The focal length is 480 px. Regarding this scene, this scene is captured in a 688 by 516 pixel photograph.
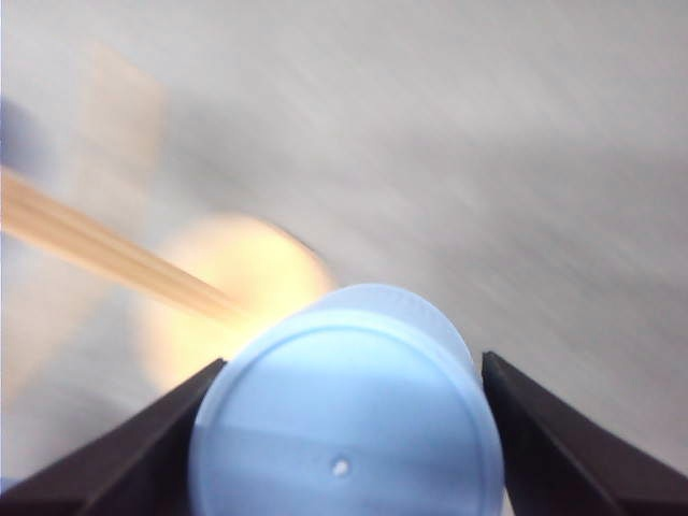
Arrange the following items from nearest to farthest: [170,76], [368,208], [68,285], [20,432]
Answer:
[368,208], [20,432], [68,285], [170,76]

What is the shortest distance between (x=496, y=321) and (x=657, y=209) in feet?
0.409

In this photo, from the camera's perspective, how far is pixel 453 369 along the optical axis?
3.39 inches

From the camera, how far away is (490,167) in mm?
367

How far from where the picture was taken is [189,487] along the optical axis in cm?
9.6

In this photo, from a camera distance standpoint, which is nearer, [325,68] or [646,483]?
[646,483]

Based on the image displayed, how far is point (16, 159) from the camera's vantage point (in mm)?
593

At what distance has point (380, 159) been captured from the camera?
40.7 cm

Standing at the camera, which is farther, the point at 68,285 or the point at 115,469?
the point at 68,285

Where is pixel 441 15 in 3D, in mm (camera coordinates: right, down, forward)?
(79, -218, 441)

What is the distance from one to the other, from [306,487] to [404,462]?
1.8 cm

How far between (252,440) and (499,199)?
302 millimetres

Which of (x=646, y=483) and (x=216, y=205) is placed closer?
(x=646, y=483)

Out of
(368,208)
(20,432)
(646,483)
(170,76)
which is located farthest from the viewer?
(170,76)

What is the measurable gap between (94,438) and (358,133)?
0.341m

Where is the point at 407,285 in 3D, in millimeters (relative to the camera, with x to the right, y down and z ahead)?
(40, 21, 356)

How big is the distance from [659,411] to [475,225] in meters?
0.159

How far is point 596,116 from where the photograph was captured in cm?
35.2

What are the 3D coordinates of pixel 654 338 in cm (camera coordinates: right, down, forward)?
(17.6, 4.8, 28.6)

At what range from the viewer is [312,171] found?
428 mm

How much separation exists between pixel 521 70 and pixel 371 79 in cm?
13.0

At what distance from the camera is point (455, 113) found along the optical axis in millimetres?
397

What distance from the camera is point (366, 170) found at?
1.338ft
